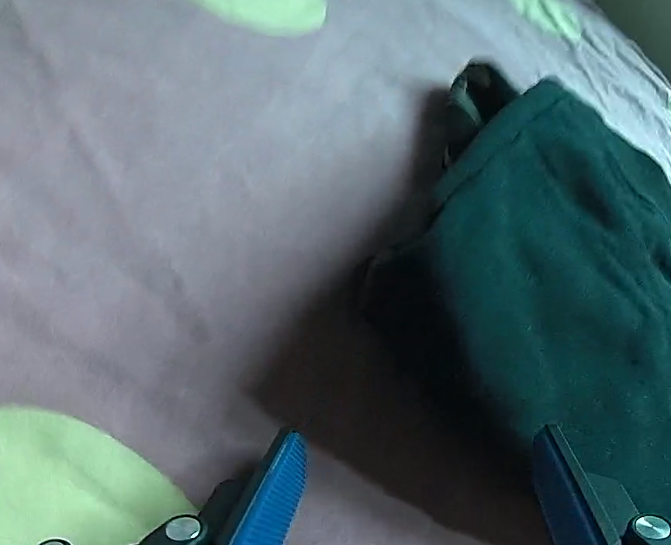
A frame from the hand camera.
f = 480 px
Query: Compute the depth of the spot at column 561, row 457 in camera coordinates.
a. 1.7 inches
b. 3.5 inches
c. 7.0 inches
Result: b
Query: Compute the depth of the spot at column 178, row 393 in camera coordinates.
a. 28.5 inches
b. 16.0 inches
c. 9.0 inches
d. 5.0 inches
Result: d
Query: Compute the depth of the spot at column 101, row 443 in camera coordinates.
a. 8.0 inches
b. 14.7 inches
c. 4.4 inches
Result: c
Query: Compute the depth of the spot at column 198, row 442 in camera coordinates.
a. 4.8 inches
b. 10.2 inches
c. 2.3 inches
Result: a
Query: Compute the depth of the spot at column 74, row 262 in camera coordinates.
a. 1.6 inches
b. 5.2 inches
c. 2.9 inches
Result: b
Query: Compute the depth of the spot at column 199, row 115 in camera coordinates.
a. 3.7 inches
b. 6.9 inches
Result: b
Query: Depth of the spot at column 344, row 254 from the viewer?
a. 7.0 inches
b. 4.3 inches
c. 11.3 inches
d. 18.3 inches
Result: a
